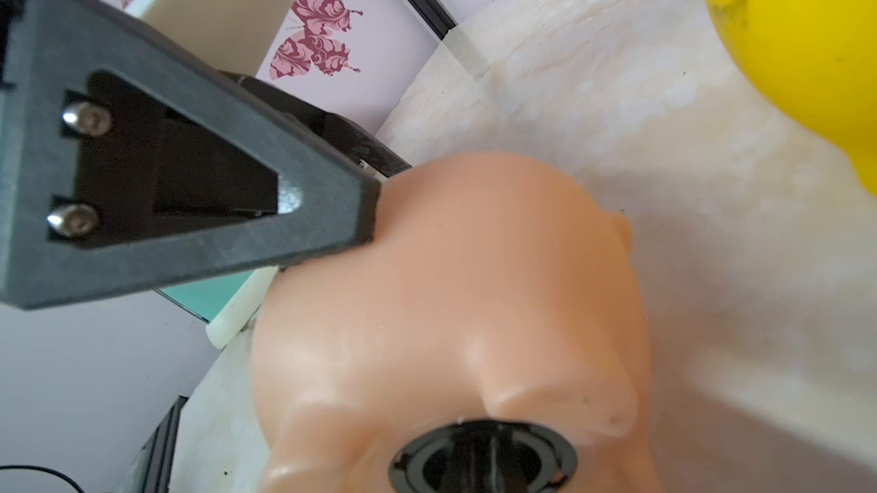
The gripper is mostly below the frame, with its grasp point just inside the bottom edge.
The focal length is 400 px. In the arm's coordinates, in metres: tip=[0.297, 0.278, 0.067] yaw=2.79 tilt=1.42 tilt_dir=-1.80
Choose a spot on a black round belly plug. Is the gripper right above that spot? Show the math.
Black round belly plug: at (557, 462)
Spot straight below the gripper: (486, 459)
Gap right in the image ≈ 0.016 m
Gap up in the image ≈ -0.003 m
Image right, in the arm's axes = (cos(yaw), sin(yaw)) = (cos(2.79), sin(2.79)) = (-0.939, 0.344)
Image up, in the arm's axes = (-sin(yaw), cos(yaw)) = (-0.344, -0.939)
Move = gap right * image right + gap up * image up = 0.016 * (-0.939, 0.344) + (-0.003) * (-0.344, -0.939) = (-0.014, 0.008) m
Target = tip + move = (0.297, 0.278) + (-0.014, 0.008) = (0.283, 0.286) m
Length of the move = sqrt((-0.014)^2 + 0.008^2) = 0.016 m
Lined up (within 0.02 m)? 0.016 < 0.02, so yes
